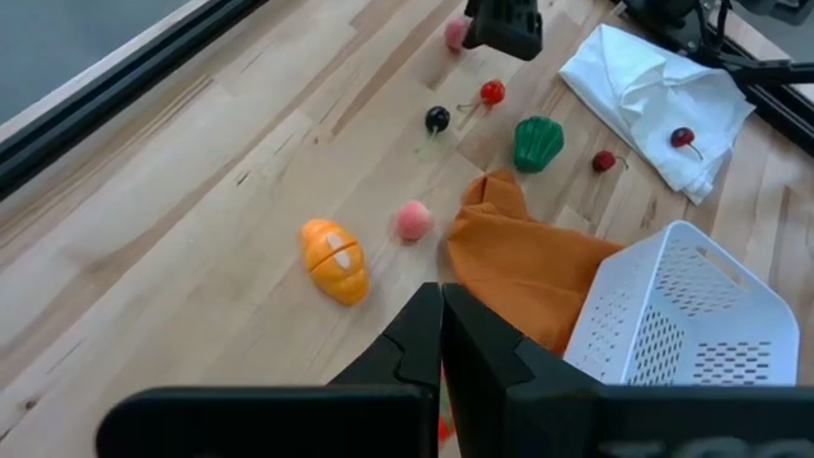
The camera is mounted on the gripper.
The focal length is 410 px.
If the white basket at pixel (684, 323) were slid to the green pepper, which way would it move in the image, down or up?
up
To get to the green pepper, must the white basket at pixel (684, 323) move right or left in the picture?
left
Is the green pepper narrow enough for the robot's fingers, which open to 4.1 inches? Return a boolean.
True
